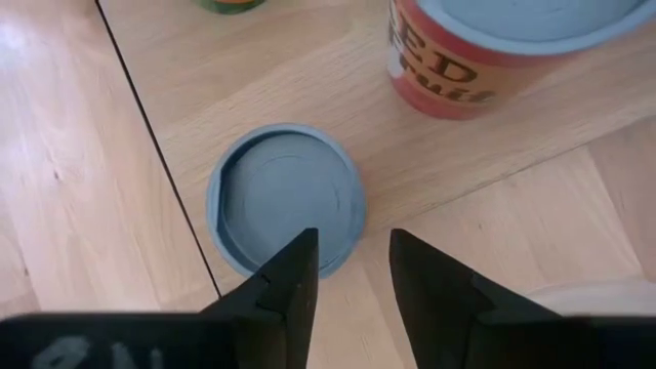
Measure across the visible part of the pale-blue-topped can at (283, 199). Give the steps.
True size: about 6.0 cm
Edge pixels: (207, 199), (365, 201)
Apparent size = sqrt((365 - 207)^2 + (201 - 199)^2) = 158 px
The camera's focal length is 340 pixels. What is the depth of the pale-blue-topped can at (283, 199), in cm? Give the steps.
Depth = focal length * true size / apparent size = 340 * 6.0 / 158 = 12.9 cm
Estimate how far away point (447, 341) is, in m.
0.07
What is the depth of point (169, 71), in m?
0.17
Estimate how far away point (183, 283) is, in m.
0.22
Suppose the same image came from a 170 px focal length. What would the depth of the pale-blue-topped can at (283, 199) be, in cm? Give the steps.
Depth = focal length * true size / apparent size = 170 * 6.0 / 158 = 6.5 cm
